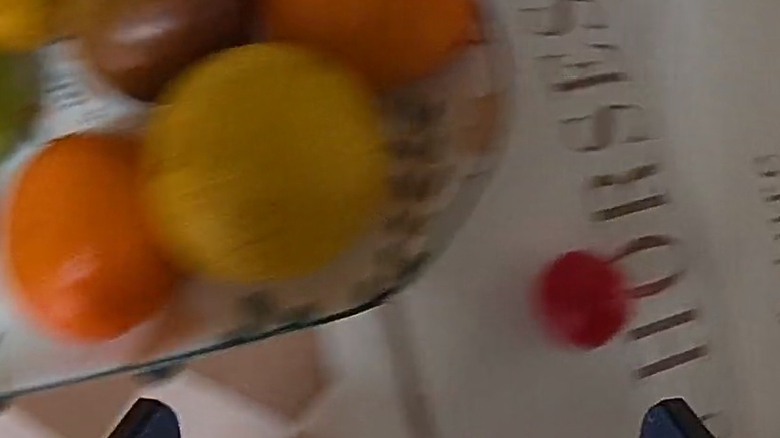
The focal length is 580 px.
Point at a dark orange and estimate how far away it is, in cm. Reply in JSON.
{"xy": [81, 261], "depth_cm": 13.4}
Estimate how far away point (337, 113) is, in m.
0.131
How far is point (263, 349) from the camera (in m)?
0.183
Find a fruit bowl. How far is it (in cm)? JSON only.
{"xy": [442, 121], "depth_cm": 17.3}
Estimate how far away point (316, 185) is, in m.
0.129
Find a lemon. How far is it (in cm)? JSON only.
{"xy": [264, 146], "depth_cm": 12.3}
